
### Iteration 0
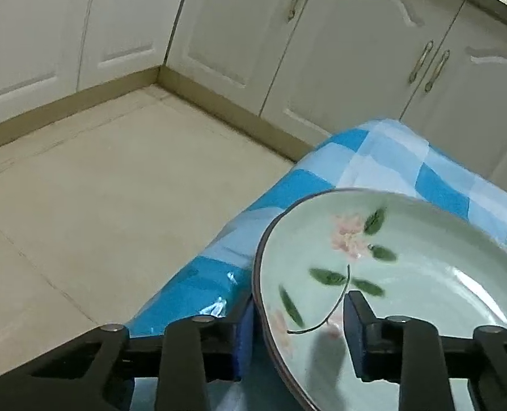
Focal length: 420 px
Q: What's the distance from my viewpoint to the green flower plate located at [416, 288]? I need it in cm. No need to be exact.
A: 20 cm
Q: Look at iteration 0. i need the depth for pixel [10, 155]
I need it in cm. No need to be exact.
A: 98 cm
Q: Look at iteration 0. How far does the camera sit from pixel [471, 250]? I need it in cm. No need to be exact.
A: 21 cm

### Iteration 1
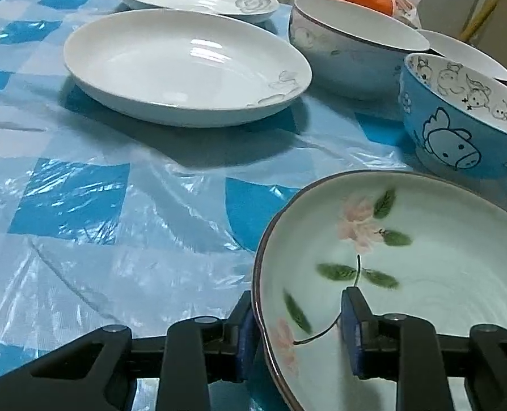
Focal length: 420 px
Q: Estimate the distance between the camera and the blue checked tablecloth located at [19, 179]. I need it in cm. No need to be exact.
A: 22 cm
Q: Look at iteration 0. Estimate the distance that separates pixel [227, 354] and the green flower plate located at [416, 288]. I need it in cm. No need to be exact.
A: 13 cm
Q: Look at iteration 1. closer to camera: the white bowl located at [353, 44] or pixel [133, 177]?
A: Pixel [133, 177]

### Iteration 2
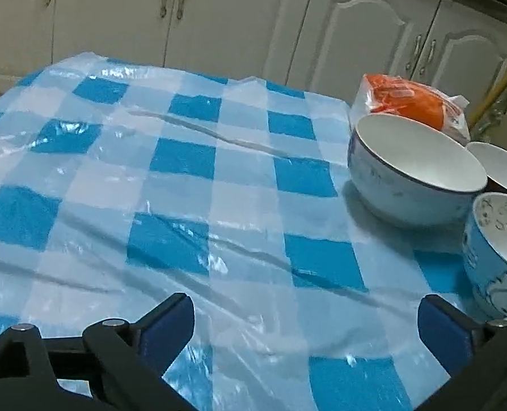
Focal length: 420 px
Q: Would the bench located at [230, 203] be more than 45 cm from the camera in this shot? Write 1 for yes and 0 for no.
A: 0
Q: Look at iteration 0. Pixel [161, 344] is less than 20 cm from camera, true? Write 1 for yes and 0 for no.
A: 1
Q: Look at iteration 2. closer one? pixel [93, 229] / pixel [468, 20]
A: Pixel [93, 229]
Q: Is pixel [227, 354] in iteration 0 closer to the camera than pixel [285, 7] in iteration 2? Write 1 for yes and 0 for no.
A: 1
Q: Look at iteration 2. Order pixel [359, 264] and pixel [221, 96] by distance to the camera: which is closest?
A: Pixel [359, 264]
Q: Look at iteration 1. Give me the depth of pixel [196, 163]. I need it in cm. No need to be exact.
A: 25 cm
